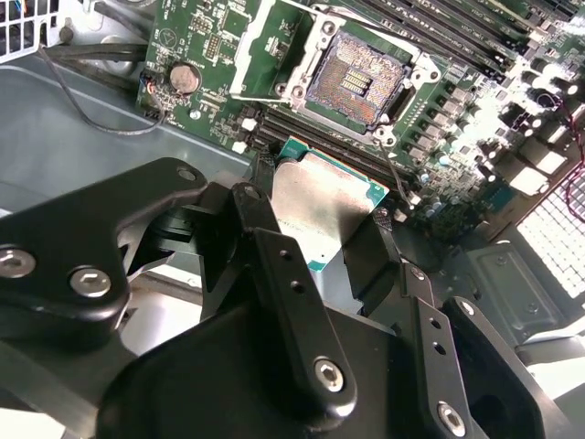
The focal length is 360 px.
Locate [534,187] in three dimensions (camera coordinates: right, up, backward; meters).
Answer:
(0.184, 0.023, -0.272)

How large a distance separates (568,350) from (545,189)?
122 millimetres

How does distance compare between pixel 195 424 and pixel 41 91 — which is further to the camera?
pixel 41 91

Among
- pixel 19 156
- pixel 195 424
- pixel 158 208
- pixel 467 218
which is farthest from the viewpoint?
pixel 467 218

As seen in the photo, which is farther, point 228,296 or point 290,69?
point 290,69

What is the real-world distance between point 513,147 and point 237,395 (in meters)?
0.301

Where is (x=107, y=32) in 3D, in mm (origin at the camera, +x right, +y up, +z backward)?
(-135, 135, -262)

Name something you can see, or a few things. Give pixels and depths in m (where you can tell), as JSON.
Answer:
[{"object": "cpu cover", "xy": [264, 45], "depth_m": 0.249}, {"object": "thin locking lever", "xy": [398, 177]}]

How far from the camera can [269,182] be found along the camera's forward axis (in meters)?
0.132

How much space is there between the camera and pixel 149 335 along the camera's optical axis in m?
0.395

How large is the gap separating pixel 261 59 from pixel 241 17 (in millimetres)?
29

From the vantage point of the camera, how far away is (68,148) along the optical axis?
218 millimetres

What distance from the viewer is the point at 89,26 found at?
0.848ft

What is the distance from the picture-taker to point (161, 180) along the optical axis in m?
0.098

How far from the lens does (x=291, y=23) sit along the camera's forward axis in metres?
0.240

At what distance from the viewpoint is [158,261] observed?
0.106 metres

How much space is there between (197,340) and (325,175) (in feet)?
0.301

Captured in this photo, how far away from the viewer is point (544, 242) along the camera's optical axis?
259 millimetres
